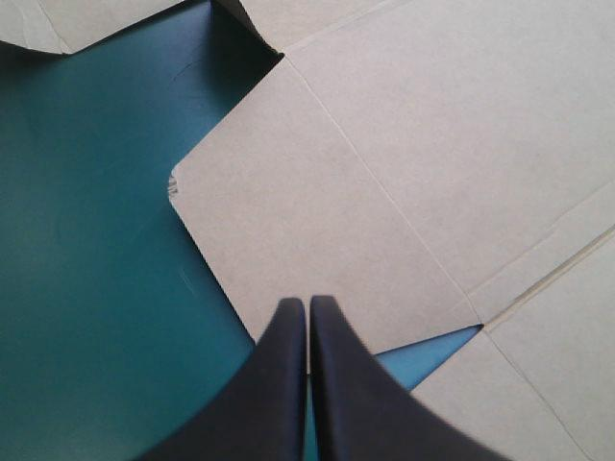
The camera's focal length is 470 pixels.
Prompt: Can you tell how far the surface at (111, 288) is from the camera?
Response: 9.1 inches

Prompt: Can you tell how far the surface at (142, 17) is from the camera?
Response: 11.7 inches

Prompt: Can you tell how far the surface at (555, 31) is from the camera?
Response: 12.3 inches

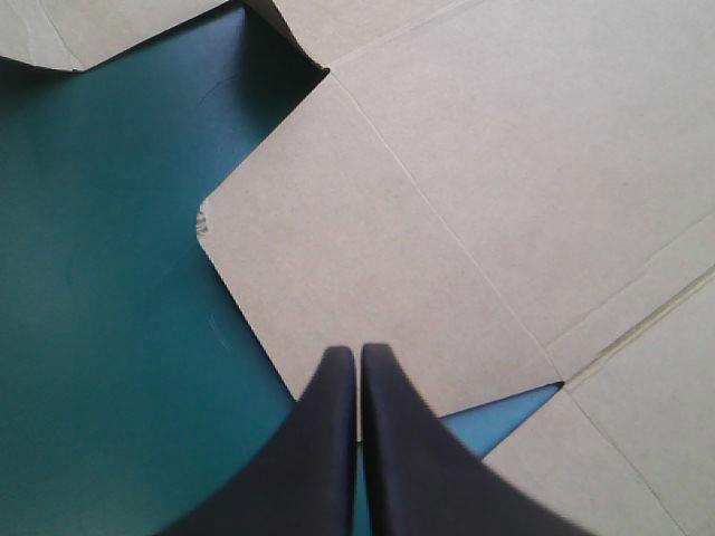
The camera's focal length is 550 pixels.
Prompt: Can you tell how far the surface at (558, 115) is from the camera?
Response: 11.4 inches

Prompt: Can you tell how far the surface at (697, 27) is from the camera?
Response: 12.5 inches

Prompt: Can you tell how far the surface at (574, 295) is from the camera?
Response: 9.8 inches

